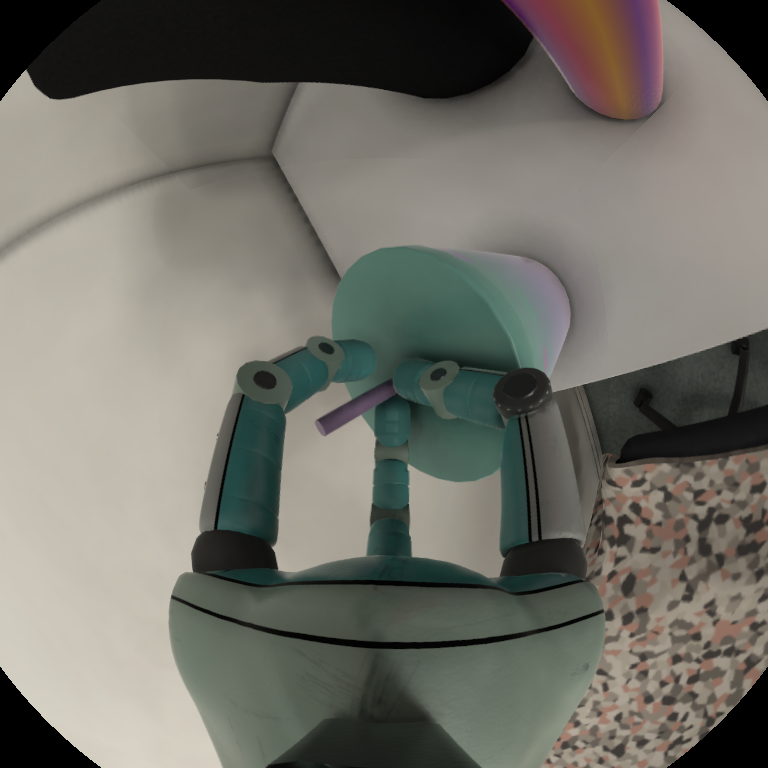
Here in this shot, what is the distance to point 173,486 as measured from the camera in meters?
0.247

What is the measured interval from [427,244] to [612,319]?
7.35 inches

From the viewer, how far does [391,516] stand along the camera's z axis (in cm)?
11.9

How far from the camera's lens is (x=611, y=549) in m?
0.341

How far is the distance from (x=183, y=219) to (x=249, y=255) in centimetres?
13.0

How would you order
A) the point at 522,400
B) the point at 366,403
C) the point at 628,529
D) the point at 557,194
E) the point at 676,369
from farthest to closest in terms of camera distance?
the point at 676,369, the point at 628,529, the point at 557,194, the point at 366,403, the point at 522,400

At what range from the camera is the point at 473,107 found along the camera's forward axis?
15.3 centimetres

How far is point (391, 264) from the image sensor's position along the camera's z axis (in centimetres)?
11.5

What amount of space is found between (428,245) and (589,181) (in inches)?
6.61

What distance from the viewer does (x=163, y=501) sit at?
23.6cm

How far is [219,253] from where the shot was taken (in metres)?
0.328

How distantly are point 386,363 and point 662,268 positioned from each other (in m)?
0.202

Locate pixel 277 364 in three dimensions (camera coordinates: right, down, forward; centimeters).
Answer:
(-3.4, -0.6, 8.7)

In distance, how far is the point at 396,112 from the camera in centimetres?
20.1

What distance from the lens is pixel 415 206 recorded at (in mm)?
251

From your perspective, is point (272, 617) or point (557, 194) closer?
point (272, 617)

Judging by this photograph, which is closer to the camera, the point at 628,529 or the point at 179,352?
the point at 179,352

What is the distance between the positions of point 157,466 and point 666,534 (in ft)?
2.600

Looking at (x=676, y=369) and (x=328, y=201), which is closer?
(x=328, y=201)

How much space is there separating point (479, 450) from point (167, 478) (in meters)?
0.320

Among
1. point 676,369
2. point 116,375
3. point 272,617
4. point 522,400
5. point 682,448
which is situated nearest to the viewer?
point 272,617

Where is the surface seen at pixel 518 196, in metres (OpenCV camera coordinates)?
(0.106, -0.148, 0.176)

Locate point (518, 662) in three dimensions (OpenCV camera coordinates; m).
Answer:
(0.015, 0.030, 0.018)
